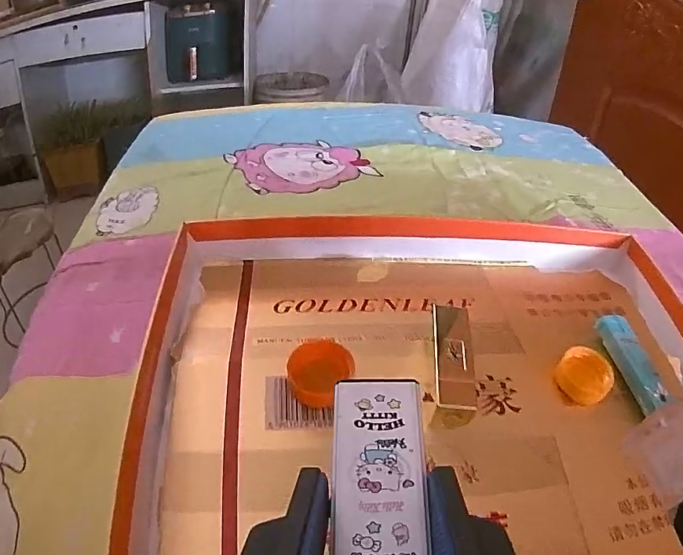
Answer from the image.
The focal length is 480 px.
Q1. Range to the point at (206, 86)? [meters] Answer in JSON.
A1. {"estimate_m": 1.54}

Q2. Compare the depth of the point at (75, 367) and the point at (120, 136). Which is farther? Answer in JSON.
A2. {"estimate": "point at (120, 136)"}

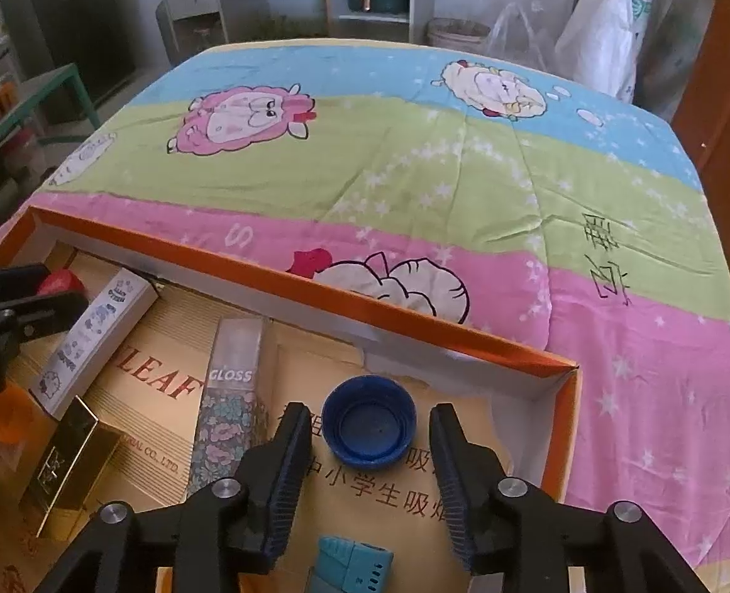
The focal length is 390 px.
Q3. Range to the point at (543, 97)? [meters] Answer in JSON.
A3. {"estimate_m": 0.27}

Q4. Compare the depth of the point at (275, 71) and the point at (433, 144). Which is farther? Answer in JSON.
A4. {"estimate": "point at (275, 71)"}

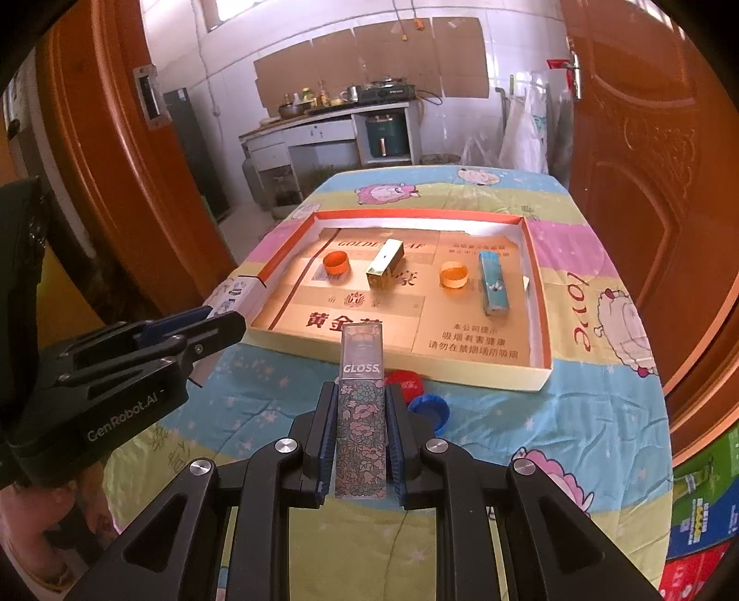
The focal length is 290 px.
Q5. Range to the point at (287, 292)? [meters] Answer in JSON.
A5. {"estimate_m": 0.32}

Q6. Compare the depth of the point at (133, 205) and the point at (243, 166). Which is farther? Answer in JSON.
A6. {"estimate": "point at (243, 166)"}

